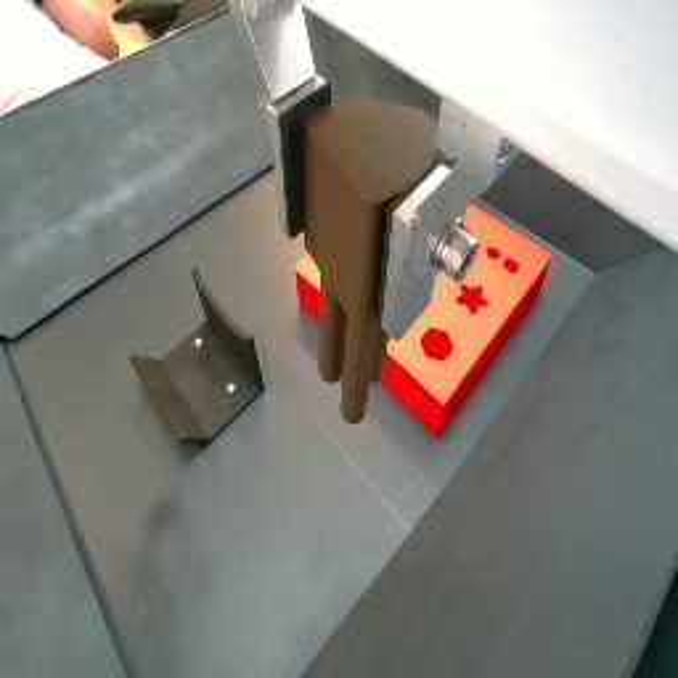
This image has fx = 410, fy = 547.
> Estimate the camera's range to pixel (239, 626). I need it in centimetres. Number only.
37.3
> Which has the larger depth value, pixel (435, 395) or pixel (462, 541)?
pixel (435, 395)
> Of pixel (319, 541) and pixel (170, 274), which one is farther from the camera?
pixel (170, 274)
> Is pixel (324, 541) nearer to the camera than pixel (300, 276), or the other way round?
pixel (324, 541)
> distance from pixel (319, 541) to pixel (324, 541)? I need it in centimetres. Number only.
0.5
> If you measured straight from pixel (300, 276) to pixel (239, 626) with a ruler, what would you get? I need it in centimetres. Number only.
30.0
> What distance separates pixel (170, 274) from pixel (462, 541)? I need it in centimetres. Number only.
48.1
